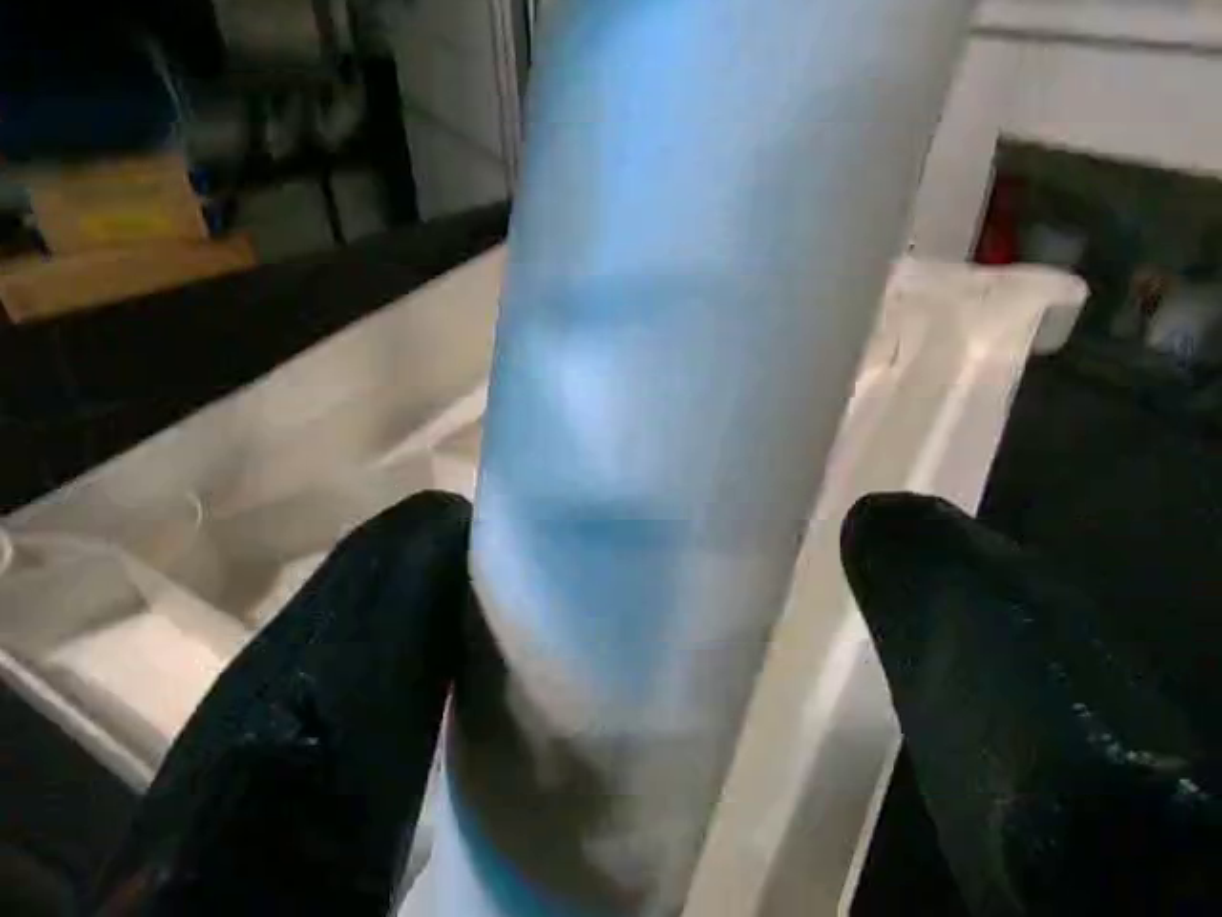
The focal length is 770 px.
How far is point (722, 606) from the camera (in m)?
0.070
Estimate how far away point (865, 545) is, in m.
0.094
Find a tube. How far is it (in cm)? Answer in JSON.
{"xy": [728, 148], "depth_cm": 5.7}
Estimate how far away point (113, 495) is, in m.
0.316
